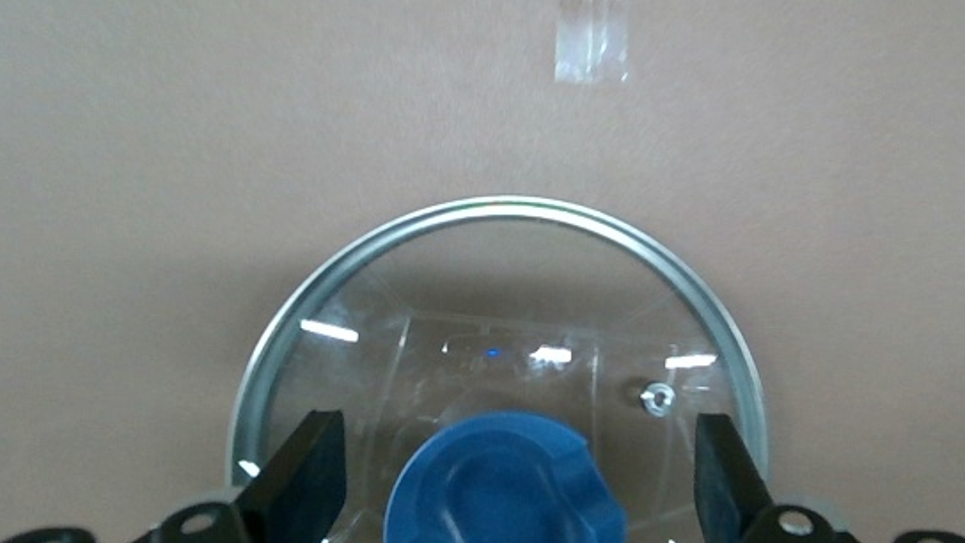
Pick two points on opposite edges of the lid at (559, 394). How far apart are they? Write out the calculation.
Physical size ~ 17.0 cm
Opposite edges: (240, 394), (761, 394)
Size in pixels = 761 - 240 = 521 px
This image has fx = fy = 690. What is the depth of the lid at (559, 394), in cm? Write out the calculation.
Distance from the camera = focal length * physical size / size in pixels = 690 * 17.0 / 521 = 22.5 cm
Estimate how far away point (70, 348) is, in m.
0.216
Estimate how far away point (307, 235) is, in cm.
22.3
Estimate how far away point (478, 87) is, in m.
0.229
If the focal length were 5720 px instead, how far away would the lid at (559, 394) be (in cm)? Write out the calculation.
Distance from the camera = focal length * physical size / size in pixels = 5720 * 17.0 / 521 = 186.6 cm
